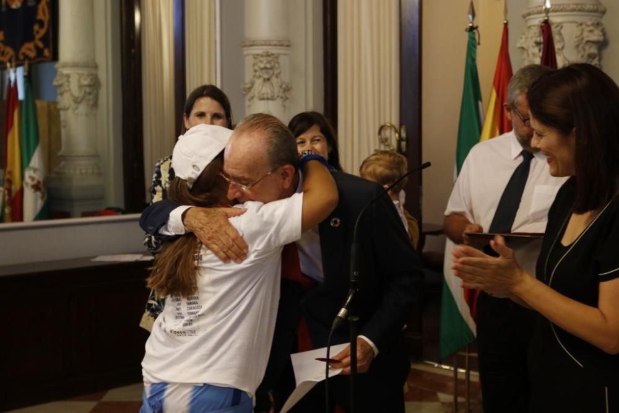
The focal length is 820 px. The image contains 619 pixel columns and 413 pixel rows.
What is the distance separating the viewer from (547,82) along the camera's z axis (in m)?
2.07

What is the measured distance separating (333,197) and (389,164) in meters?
2.68

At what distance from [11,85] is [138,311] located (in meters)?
1.69

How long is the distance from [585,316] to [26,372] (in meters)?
3.74

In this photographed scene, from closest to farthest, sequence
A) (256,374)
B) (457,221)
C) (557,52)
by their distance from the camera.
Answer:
(256,374) < (457,221) < (557,52)

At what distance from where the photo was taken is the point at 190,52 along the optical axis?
6.31 metres

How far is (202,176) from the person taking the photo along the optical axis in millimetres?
2090

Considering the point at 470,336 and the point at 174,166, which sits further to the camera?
the point at 470,336

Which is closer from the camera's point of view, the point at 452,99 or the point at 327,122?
the point at 327,122

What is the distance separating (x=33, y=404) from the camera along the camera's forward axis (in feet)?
15.6

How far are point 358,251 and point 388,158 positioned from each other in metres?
2.90

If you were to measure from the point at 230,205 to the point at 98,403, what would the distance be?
312 centimetres

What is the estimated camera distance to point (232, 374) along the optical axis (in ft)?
6.09

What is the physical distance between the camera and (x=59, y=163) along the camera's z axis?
558 centimetres

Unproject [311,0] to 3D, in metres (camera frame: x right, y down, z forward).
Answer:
(0.02, -1.60, 6.34)

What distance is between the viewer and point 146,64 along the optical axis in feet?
19.8

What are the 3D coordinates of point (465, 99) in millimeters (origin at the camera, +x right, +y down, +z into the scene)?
(981, -671, 5141)

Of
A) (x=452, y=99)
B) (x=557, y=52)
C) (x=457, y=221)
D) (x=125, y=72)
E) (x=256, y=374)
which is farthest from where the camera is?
(x=452, y=99)

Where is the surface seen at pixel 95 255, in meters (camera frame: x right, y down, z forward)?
(-1.43, 0.33, 5.45)

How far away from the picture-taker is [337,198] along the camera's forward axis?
2072mm

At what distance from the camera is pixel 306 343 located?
7.24 ft

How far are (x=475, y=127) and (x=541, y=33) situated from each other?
2.58 feet
